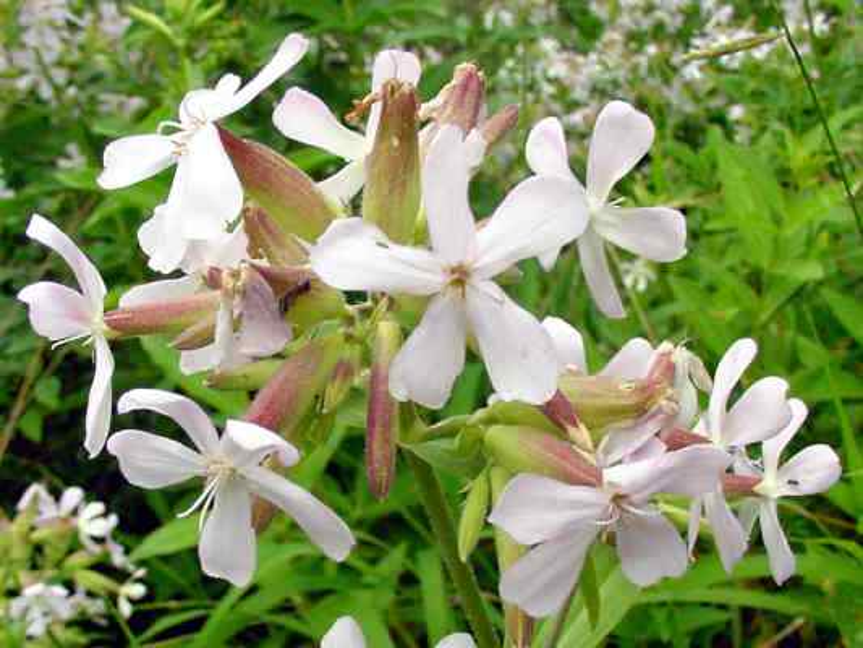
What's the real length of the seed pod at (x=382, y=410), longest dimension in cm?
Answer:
1.9 cm
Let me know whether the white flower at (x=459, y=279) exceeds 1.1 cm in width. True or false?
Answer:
true
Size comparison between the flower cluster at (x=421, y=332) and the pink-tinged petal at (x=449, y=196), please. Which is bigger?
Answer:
the flower cluster
